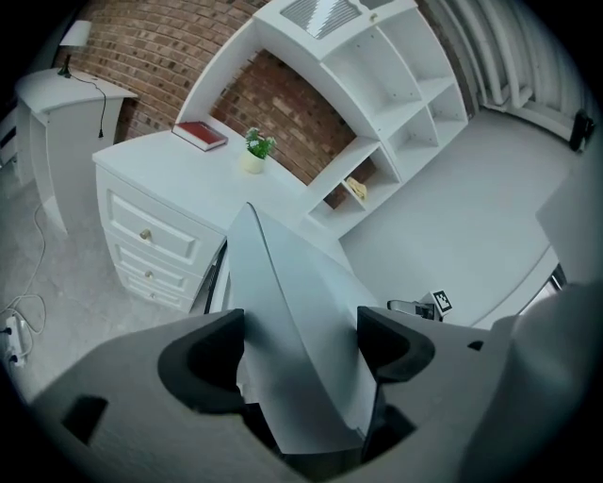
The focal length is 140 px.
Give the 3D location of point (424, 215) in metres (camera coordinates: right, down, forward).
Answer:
(0.847, -0.172, 0.798)

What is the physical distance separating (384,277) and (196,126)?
1.331m

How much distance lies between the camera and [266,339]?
6.8 centimetres

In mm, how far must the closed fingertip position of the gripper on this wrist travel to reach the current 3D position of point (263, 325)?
49

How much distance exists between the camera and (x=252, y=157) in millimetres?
540

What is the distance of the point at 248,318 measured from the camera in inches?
3.16

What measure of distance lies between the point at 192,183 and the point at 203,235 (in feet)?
0.503

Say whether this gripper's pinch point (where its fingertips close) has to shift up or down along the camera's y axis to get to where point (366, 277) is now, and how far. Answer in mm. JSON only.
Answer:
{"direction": "down", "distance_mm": 219}

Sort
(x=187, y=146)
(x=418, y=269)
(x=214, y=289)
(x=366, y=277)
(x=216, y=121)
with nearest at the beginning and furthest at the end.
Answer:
1. (x=214, y=289)
2. (x=187, y=146)
3. (x=216, y=121)
4. (x=418, y=269)
5. (x=366, y=277)

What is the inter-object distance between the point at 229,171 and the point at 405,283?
1.091 meters

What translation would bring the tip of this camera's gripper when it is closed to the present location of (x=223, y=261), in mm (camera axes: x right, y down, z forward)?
(-192, -3, 196)

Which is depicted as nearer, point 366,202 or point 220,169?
point 220,169

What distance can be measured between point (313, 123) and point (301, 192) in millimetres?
427

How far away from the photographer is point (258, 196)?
20.41 inches

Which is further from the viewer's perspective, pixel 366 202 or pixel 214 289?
pixel 366 202

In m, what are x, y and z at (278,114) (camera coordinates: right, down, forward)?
(-0.130, -0.688, 0.621)

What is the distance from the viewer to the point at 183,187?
0.282 meters

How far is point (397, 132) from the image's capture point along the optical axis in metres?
0.673

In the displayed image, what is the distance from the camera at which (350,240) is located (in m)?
1.216

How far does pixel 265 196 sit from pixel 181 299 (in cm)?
60.4

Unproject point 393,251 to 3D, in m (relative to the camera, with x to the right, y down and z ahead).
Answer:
(0.635, 0.077, 0.889)

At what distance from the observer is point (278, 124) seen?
660 millimetres

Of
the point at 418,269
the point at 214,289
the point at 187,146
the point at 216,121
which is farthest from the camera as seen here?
the point at 418,269

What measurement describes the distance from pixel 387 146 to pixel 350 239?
81.4 cm

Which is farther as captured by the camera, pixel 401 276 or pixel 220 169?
pixel 401 276

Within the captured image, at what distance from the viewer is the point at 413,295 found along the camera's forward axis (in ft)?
2.222

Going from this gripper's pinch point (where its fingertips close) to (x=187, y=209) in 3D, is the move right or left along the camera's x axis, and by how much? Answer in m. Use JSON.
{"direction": "left", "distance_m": 0.260}
